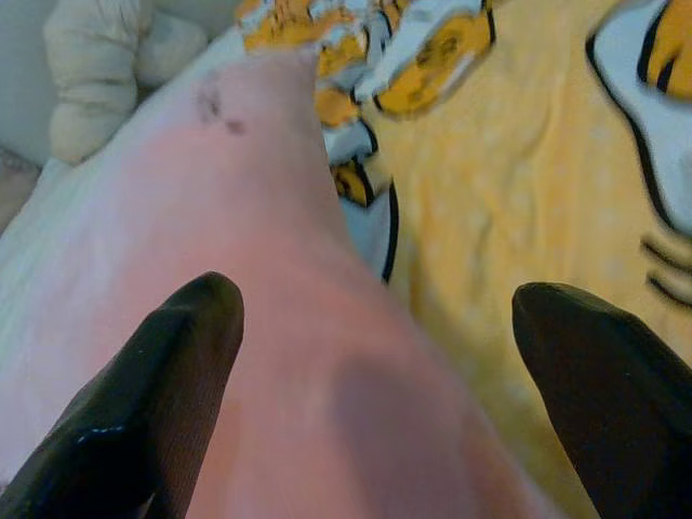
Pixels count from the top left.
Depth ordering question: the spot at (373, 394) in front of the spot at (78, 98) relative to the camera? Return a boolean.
true
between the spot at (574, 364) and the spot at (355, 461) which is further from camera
In terms of distance to the camera, between the spot at (574, 364) and the spot at (355, 461) the larger belongs to the spot at (355, 461).
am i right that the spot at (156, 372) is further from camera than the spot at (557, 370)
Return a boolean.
false
